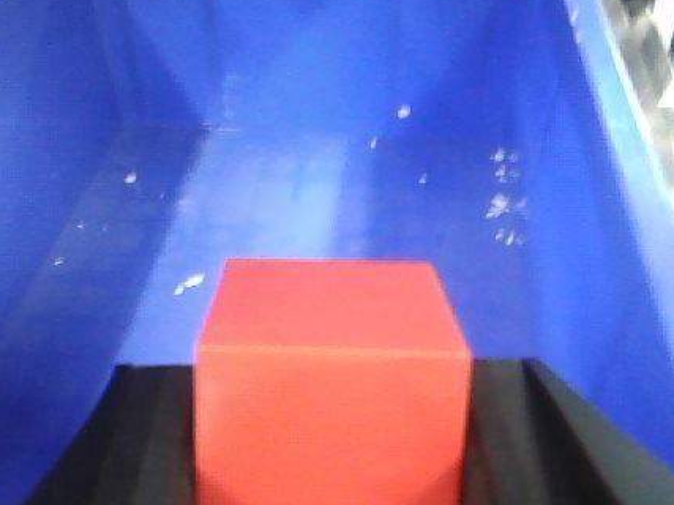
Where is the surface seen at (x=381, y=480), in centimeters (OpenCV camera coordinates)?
(0.6, 3.1, 10.8)

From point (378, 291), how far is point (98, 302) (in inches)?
15.50

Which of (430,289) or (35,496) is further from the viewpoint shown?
(430,289)

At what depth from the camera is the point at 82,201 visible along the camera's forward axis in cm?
55.0

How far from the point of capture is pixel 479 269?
1.656 feet

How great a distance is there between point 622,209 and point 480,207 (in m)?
0.25

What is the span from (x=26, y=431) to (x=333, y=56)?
1.072 feet

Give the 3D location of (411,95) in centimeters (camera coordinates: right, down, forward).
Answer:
(5.6, -11.9, 58.7)

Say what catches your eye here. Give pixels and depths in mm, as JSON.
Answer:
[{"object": "red block", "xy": [332, 414], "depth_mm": 104}]

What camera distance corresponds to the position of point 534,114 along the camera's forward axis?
50.6 centimetres

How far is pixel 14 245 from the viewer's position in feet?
1.54

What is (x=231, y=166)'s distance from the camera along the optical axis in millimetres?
583

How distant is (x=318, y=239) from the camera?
525mm

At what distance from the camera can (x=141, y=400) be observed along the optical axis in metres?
0.10

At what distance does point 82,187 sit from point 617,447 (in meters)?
0.52

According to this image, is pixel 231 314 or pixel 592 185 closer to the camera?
pixel 231 314

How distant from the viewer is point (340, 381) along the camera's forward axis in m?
0.10

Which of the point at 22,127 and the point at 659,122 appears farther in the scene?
the point at 659,122
